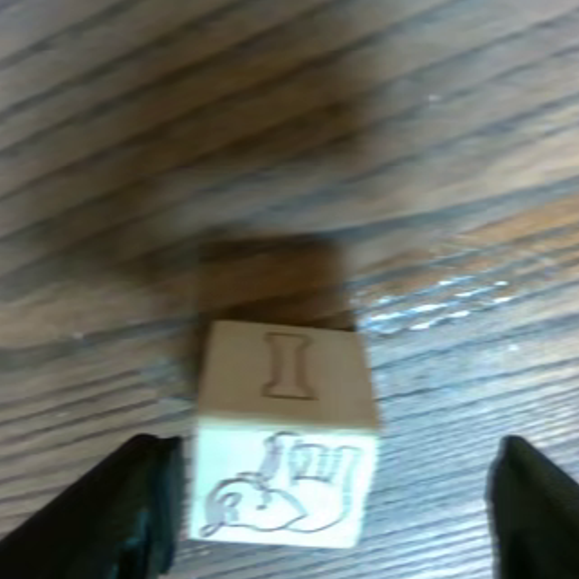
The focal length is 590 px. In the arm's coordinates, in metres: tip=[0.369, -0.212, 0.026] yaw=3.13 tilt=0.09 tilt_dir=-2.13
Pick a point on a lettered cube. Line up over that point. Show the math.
Lettered cube: pixel (287, 412)
Going straight down, the gripper lands at: (309, 461)
Offset right in the picture ≈ -0.003 m
Offset up in the picture ≈ 0.007 m
Picture right, in the arm's axes = (cos(yaw), sin(yaw)) = (cos(3.13), sin(3.13)) = (-1.000, 0.012)
Picture up, in the arm's axes = (-sin(yaw), cos(yaw)) = (-0.012, -1.000)
Move = offset right × picture right + offset up × picture up = -0.003 × (-1.000, 0.012) + 0.007 × (-0.012, -1.000) = (0.003, -0.007) m
New position = tip + move = (0.369, -0.212) + (0.003, -0.007) = (0.372, -0.219) m
Length of the move = √(0.003² + (-0.007)²) = 0.008 m
Lined up before moving (within 0.02 m)? 0.008 < 0.02, so yes
